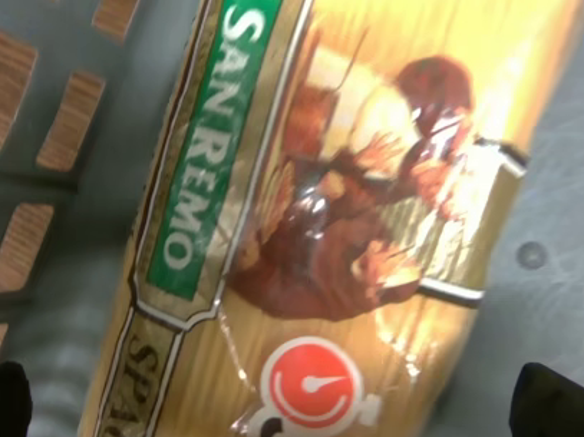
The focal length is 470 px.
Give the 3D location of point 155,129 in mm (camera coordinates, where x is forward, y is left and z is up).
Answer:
(130, 39, 25)

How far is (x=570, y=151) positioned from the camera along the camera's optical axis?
4.59 inches

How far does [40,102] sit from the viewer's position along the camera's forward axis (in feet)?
0.338

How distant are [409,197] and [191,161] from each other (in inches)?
1.80

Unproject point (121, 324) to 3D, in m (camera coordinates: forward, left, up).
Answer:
(0.106, 0.040, -0.025)

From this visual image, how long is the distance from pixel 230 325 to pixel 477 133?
0.063 meters

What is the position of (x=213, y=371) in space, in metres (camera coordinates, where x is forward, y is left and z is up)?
(0.098, 0.017, -0.033)

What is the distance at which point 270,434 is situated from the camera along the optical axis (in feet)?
0.317

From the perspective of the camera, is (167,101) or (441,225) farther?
(167,101)

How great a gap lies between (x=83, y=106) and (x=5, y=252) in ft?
0.138

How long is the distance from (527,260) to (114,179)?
0.112 metres

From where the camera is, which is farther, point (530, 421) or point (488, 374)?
point (488, 374)

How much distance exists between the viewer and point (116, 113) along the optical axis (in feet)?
0.411

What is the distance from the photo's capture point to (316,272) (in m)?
0.095

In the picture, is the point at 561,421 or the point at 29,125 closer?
the point at 561,421

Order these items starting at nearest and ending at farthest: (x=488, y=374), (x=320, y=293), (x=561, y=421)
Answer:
(x=561, y=421) → (x=320, y=293) → (x=488, y=374)

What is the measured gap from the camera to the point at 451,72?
92 millimetres

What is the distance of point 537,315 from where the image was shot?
4.69 inches

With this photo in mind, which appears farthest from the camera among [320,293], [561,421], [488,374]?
[488,374]

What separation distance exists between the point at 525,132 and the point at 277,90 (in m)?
0.050

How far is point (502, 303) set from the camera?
12.1 cm

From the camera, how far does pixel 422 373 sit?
9.7 cm
